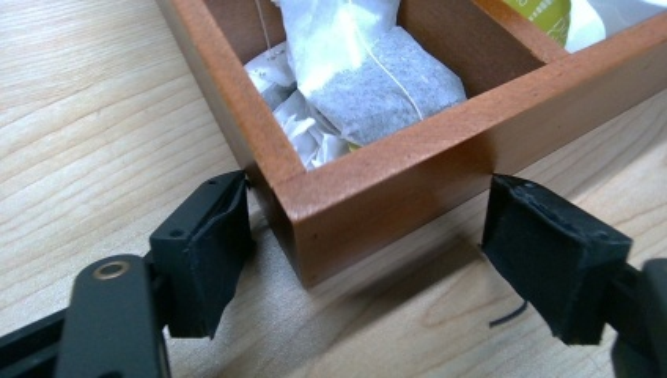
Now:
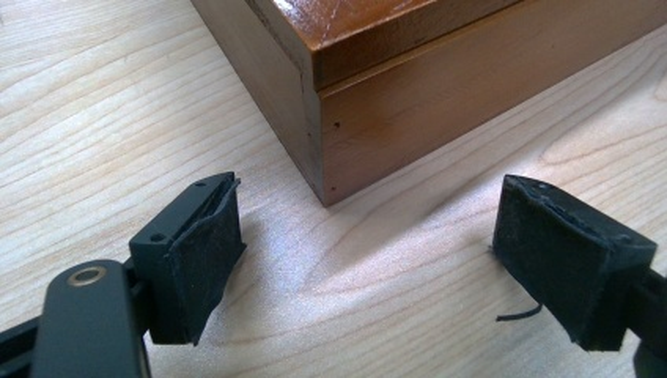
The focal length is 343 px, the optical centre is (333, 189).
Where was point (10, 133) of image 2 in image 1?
out of view
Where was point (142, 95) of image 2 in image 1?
[116, 157]
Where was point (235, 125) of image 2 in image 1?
hidden
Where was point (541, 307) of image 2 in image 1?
on the gripper
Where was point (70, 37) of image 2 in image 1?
[36, 86]
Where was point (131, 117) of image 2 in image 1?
[102, 185]
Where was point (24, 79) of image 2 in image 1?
out of view
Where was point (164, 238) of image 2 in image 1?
on the gripper
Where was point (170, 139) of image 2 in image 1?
[146, 212]
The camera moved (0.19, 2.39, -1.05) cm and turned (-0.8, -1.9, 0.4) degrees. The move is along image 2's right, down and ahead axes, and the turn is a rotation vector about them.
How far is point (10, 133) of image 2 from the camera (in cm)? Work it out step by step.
Same point in image 1: out of view, so can't triangulate
Estimated depth ≈ 12.1 cm
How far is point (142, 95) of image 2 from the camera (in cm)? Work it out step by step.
Same point in image 1: (116, 157)
Lens distortion: small
Without the rotation = (116, 157) rotated by (0.8, 1.9, -0.4) degrees = (131, 154)
Parallax in y = 154 - 95 = 59 px
Pixels from centre = 154 - 189 = -35 px
Depth = (focal length × move down - pixels from centre × move ahead) / parallax = (343 × 2.39 - (-35) × (-1.05)) / 59 = (819.77 - 36.75) / 59 = 783.02 / 59 = 13.3 cm
